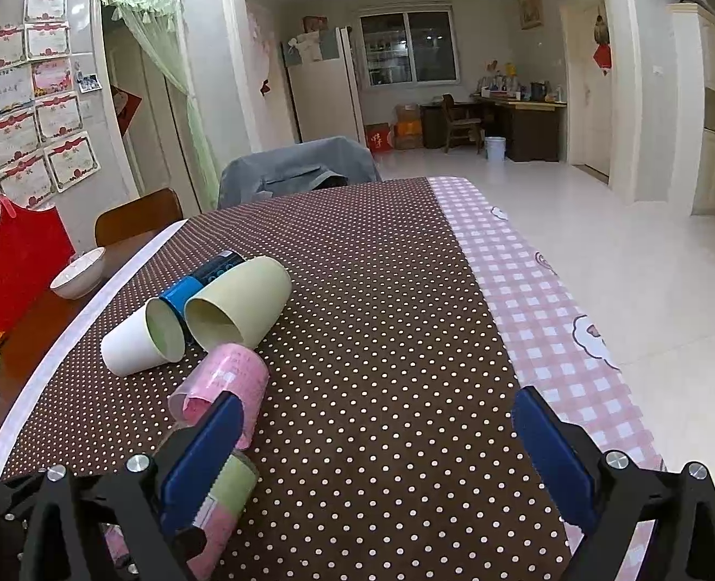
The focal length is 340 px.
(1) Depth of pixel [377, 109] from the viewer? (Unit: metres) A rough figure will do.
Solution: 4.5 m
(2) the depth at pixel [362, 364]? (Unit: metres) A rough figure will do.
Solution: 0.3 m
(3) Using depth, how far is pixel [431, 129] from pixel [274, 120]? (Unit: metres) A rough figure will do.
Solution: 2.4 m
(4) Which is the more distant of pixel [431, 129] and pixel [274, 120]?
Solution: pixel [431, 129]
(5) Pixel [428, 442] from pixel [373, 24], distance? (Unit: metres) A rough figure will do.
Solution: 5.3 m
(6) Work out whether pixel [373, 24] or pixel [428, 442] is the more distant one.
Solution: pixel [373, 24]
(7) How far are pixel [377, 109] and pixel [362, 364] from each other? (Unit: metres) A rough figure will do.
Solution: 5.0 m
